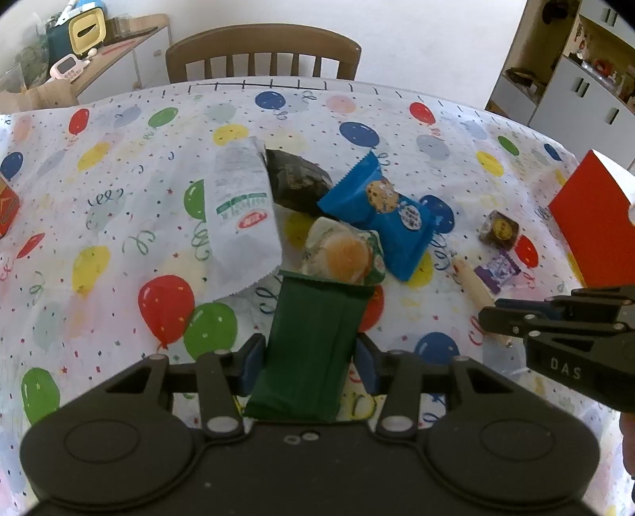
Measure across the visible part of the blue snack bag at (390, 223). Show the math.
Real size ≈ 8.1 cm
Edge pixels: (344, 177), (422, 255)
Size in the image = sqrt((422 - 344)^2 + (255 - 177)^2) = 110 px
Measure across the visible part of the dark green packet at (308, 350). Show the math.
Real size ≈ 4.1 cm
Edge pixels: (268, 341), (349, 361)
Size in the image = sqrt((349 - 268)^2 + (361 - 341)^2) = 83 px
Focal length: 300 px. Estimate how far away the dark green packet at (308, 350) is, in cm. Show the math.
Depth = focal length * real size / size in the image = 300 * 4.1 / 83 = 14.8 cm
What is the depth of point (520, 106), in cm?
182.4
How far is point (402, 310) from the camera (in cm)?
19.6
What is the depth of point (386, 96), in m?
0.368
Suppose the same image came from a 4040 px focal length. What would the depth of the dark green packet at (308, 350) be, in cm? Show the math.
Depth = focal length * real size / size in the image = 4040 * 4.1 / 83 = 199.6 cm
